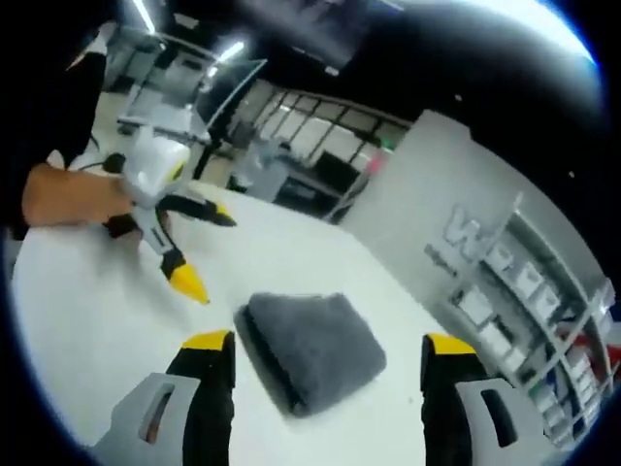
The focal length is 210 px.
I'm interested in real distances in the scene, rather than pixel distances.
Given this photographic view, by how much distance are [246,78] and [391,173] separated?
8.042 ft

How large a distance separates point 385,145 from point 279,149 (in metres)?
1.99

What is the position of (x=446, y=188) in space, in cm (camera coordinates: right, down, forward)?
(154.0, -66.8, 219.4)

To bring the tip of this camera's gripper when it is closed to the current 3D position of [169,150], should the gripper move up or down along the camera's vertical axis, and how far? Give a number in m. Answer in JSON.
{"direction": "up", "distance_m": 0.134}

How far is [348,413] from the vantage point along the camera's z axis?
211 millimetres

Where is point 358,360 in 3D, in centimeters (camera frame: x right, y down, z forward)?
(4.7, 16.0, 24.4)

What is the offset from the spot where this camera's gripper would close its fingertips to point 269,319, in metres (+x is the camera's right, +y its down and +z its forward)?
(-0.075, 0.036, 0.096)

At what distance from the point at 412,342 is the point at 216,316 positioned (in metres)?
0.51

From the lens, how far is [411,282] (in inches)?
93.50

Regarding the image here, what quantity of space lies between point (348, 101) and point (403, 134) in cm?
145.4

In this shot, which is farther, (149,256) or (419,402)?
(419,402)

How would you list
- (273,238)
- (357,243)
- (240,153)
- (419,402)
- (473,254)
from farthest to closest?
(240,153) → (473,254) → (357,243) → (273,238) → (419,402)

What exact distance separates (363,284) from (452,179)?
2330mm

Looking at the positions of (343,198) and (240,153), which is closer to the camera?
(343,198)

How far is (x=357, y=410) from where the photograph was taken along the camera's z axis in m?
0.22

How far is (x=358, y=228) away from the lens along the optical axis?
2745 mm

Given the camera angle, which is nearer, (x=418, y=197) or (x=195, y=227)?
(x=195, y=227)

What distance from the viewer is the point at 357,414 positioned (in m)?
0.21

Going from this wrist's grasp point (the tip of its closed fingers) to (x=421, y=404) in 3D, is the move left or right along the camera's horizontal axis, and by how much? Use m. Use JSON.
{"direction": "right", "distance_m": 0.187}

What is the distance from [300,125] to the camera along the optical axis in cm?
447.8

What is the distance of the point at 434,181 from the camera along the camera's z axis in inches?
89.23

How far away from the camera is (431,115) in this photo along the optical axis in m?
2.21

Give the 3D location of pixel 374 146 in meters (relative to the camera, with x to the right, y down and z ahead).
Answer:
(0.910, -1.738, 3.372)

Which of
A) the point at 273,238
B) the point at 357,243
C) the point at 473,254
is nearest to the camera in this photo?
the point at 273,238

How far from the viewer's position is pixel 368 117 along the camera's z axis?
345.0 cm

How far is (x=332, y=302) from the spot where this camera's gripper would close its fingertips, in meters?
0.20

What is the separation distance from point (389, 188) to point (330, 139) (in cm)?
214.6
